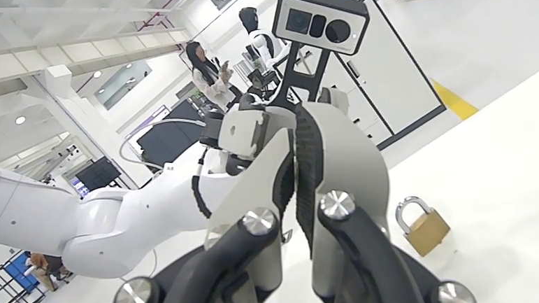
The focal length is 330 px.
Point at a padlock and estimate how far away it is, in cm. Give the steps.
Position in the image: (425, 234)
Edges: (405, 235), (435, 210)
Apparent span = √((435 - 405)² + (235 - 210)²) = 39 px
Real span ≈ 4.2 cm
Depth = focal length × real span / apparent span = 330 × 4.2 / 39 = 35.5 cm
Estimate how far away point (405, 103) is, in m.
2.229
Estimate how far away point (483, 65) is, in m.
2.307
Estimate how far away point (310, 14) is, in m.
0.235
